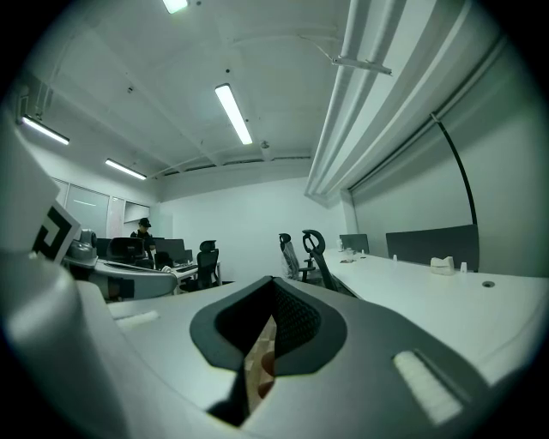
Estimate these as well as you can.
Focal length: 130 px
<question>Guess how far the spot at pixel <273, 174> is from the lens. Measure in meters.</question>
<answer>3.950 m.</answer>
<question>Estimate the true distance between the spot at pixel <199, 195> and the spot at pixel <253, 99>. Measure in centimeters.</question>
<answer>339.4 cm.</answer>
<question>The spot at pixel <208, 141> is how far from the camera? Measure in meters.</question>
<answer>3.184 m.</answer>
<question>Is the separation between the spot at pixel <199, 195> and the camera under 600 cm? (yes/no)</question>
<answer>Yes.</answer>
